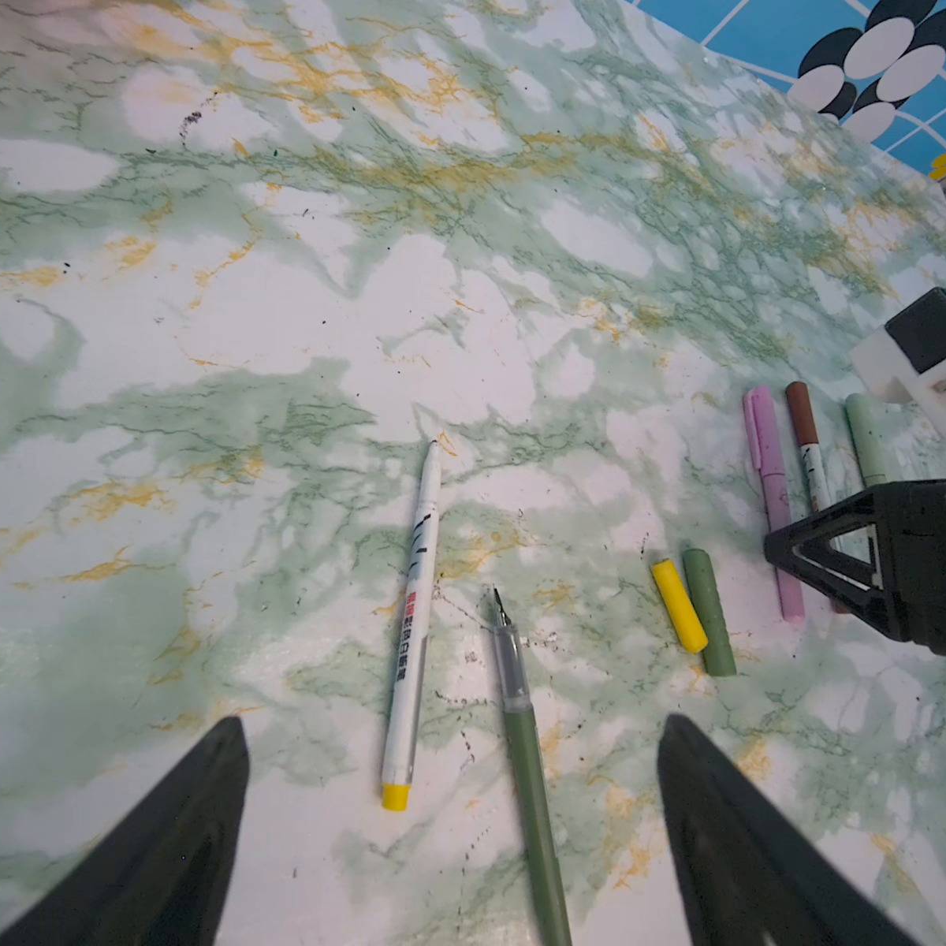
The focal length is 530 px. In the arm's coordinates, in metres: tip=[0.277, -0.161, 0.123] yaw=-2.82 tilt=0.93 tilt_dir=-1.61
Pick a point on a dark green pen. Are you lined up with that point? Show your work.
Dark green pen: at (525, 761)
Where the gripper would land if it went straight down: (310, 704)
Error right in the picture ~ 0.082 m
Error up in the picture ~ -0.021 m
Picture right, in the arm's axes = (cos(yaw), sin(yaw)) = (cos(-2.82), sin(-2.82)) = (-0.949, -0.316)
Picture up, in the arm's axes = (-sin(yaw), cos(yaw)) = (0.316, -0.949)
Move = error right * picture right + error up * picture up = 0.082 * (-0.949, -0.316) + (-0.021) * (0.316, -0.949) = (-0.084, -0.006) m
Goal = tip + move = (0.277, -0.161) + (-0.084, -0.006) = (0.193, -0.167) m
Length of the move = sqrt((-0.084)**2 + (-0.006)**2) = 0.084 m
Lined up (within 0.02 m)? 0.084 >= 0.02, so no
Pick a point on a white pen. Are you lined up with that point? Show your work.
White pen: at (415, 623)
Where the gripper would land if it went straight down: (310, 704)
Error right in the picture ~ 0.035 m
Error up in the picture ~ 0.026 m
Picture right, in the arm's axes = (cos(yaw), sin(yaw)) = (cos(-2.82), sin(-2.82)) = (-0.949, -0.316)
Picture up, in the arm's axes = (-sin(yaw), cos(yaw)) = (0.316, -0.949)
Move = error right * picture right + error up * picture up = 0.035 * (-0.949, -0.316) + 0.026 * (0.316, -0.949) = (-0.025, -0.036) m
Goal = tip + move = (0.277, -0.161) + (-0.025, -0.036) = (0.252, -0.197) m
Length of the move = sqrt((-0.025)**2 + (-0.036)**2) = 0.044 m
Lined up (within 0.02 m)? 0.044 >= 0.02, so no
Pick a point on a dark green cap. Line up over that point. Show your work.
Dark green cap: at (710, 609)
Where the gripper would land if it went straight down: (310, 704)
Error right in the picture ~ 0.192 m
Error up in the picture ~ 0.035 m
Picture right, in the arm's axes = (cos(yaw), sin(yaw)) = (cos(-2.82), sin(-2.82)) = (-0.949, -0.316)
Picture up, in the arm's axes = (-sin(yaw), cos(yaw)) = (0.316, -0.949)
Move = error right * picture right + error up * picture up = 0.192 * (-0.949, -0.316) + 0.035 * (0.316, -0.949) = (-0.171, -0.094) m
Goal = tip + move = (0.277, -0.161) + (-0.171, -0.094) = (0.106, -0.255) m
Length of the move = sqrt((-0.171)**2 + (-0.094)**2) = 0.195 m
Lined up already (within 0.02 m)? 0.195 >= 0.02, so no
